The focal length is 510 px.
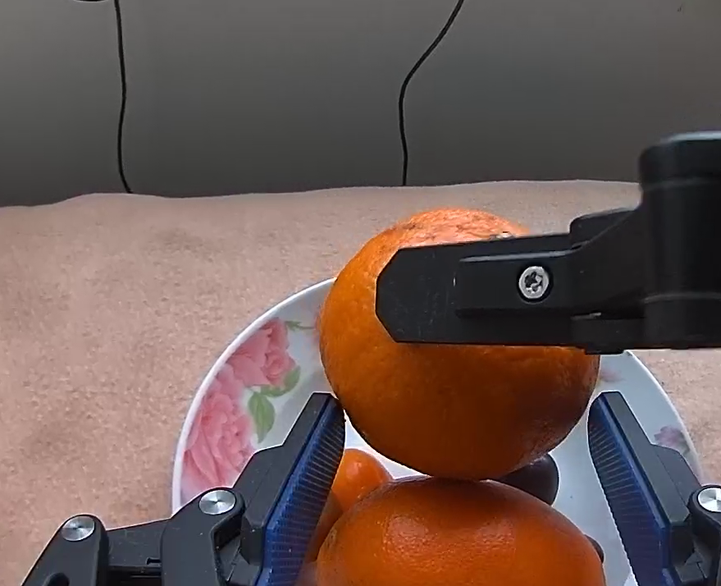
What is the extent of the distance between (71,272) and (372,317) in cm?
18.6

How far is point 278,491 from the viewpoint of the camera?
85mm

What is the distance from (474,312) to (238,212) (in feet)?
0.675

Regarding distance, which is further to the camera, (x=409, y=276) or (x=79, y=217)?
(x=79, y=217)

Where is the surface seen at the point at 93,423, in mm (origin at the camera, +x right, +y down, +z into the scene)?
(-107, 50, 173)

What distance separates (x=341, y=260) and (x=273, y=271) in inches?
1.32

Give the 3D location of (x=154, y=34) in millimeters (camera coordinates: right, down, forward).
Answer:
(-156, -178, 306)

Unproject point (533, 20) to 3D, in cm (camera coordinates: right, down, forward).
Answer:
(13.1, -22.1, 34.8)

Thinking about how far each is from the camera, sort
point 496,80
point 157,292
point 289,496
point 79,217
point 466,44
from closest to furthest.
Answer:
point 289,496
point 157,292
point 79,217
point 466,44
point 496,80

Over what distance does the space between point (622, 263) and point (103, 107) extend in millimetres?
392

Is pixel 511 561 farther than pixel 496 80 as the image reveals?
No

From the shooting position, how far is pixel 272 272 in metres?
0.233

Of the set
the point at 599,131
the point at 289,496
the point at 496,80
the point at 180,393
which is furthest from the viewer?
the point at 599,131

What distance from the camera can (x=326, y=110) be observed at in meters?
0.379

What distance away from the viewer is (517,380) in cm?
9.1

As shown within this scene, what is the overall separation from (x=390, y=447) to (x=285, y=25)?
1.040 ft

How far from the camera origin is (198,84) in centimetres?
34.1

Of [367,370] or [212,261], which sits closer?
[367,370]

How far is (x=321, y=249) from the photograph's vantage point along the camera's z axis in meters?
0.246

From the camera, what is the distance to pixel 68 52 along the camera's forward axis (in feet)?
0.979

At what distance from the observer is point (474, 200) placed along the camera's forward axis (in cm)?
28.5

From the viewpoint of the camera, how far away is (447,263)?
8.0 centimetres

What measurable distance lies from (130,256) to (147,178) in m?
0.192
